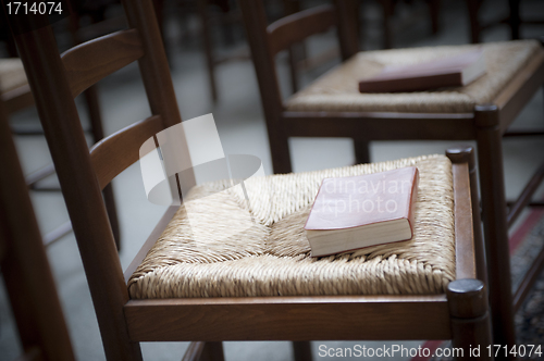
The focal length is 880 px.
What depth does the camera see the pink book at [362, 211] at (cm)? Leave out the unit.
95.8
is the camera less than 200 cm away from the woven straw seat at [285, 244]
Yes.
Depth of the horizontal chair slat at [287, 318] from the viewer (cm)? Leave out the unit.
92.4
